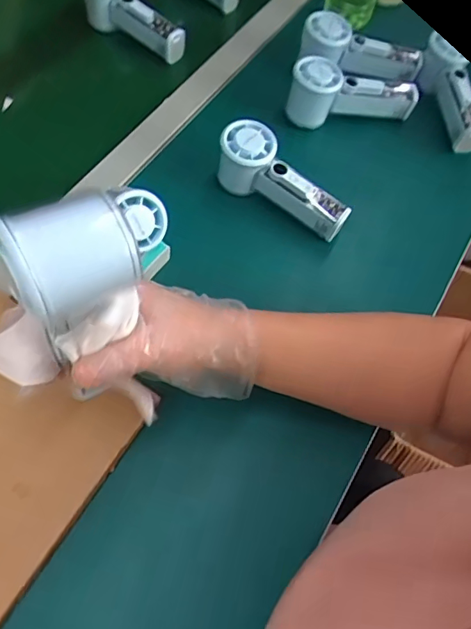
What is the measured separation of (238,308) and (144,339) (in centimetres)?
8.7

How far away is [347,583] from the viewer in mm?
266

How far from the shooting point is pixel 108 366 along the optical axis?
29.1 centimetres

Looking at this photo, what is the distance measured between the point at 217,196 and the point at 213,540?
1.133 ft

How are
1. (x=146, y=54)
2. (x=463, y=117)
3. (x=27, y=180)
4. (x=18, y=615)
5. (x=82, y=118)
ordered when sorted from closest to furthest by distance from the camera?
(x=18, y=615)
(x=463, y=117)
(x=146, y=54)
(x=82, y=118)
(x=27, y=180)

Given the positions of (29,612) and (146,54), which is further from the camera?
(146,54)

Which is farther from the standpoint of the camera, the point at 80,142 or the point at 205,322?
the point at 80,142

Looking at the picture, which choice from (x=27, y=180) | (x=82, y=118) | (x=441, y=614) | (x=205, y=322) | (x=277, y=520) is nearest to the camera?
(x=441, y=614)

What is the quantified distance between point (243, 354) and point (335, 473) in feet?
0.602

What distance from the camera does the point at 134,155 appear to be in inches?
29.30

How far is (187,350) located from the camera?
0.310 metres

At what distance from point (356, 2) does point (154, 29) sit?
26.4cm

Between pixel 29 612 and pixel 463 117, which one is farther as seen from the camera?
pixel 463 117

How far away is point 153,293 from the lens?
1.080 ft

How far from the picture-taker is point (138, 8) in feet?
1.952

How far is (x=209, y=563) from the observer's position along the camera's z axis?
1.373 feet

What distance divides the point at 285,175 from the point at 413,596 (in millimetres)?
375

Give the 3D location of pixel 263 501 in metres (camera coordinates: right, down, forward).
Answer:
(0.025, 0.165, 0.436)

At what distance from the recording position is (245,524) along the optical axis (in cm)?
43.0

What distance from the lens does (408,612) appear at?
24.8 cm

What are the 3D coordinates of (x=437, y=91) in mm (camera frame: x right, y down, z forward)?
(252, -279, 615)

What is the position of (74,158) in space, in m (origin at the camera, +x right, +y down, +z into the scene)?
(-0.293, -0.284, 0.895)

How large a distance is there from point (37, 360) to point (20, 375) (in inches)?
0.54
